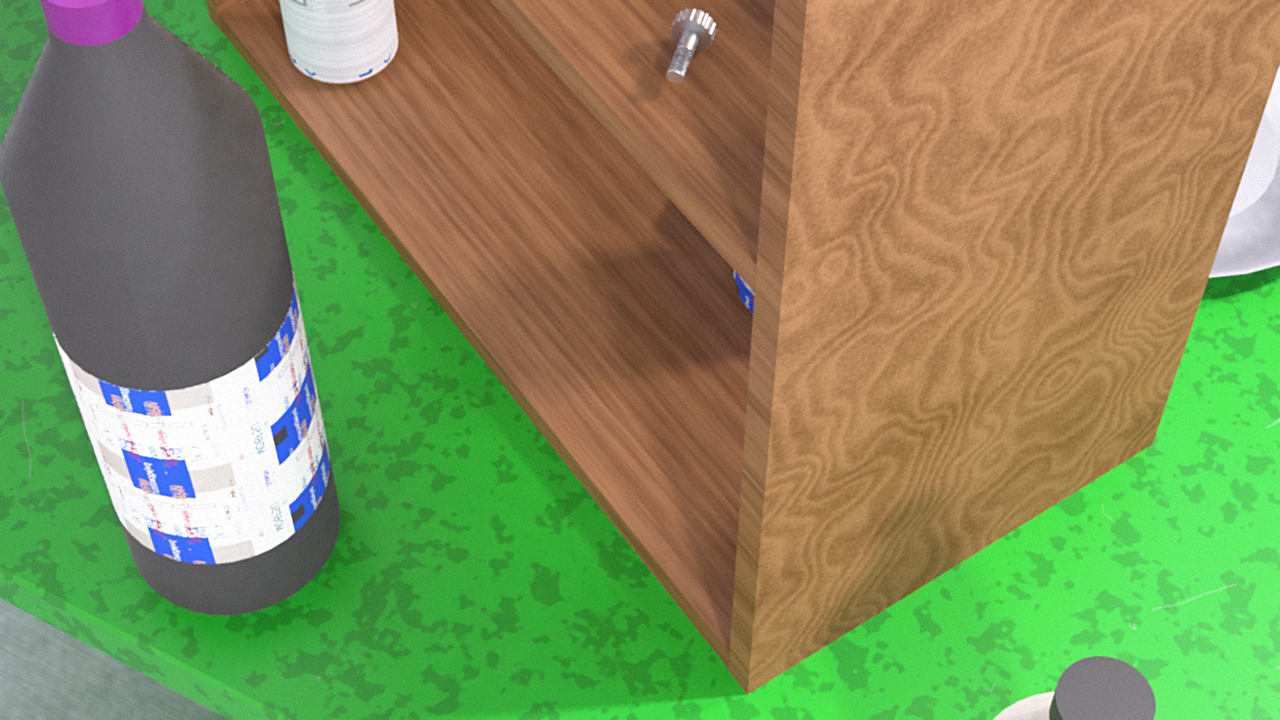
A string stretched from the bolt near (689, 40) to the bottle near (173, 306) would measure 19 cm.
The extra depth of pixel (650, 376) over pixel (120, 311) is 22 cm.
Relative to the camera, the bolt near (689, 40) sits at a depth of 71 cm.
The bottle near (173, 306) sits 72 cm from the camera.
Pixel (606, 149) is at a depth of 102 cm.
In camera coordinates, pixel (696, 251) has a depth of 98 cm.
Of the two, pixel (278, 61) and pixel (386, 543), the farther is pixel (278, 61).
